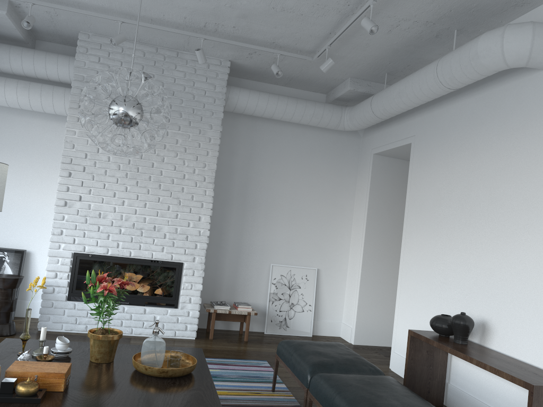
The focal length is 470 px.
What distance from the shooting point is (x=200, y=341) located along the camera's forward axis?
522cm

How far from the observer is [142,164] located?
519cm

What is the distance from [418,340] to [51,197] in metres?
4.30

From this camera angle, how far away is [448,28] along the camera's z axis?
4.08m

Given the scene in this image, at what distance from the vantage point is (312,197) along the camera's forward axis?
6277 millimetres

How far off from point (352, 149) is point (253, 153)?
4.57 feet

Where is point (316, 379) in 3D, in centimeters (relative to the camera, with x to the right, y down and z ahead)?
(28, 111, 295)

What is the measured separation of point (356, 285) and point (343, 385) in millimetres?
3371

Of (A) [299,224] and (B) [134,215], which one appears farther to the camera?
(A) [299,224]

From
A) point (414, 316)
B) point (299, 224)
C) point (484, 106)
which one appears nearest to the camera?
point (484, 106)

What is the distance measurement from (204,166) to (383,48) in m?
2.28

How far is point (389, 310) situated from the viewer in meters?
6.06

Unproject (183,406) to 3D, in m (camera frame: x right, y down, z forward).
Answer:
(-0.43, 1.00, 2.32)

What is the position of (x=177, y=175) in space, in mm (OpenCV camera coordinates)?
(-1051, -313, 5282)

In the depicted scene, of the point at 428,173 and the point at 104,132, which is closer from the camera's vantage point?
the point at 104,132

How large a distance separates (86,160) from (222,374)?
8.79 ft

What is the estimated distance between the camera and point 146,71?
524 centimetres

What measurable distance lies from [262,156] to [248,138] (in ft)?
0.97

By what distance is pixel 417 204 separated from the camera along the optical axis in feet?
16.0

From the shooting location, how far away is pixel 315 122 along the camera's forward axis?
5.88 metres

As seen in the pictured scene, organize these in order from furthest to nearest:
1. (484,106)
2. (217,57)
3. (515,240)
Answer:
(217,57), (484,106), (515,240)

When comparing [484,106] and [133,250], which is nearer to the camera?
[484,106]

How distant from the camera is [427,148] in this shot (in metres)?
4.82
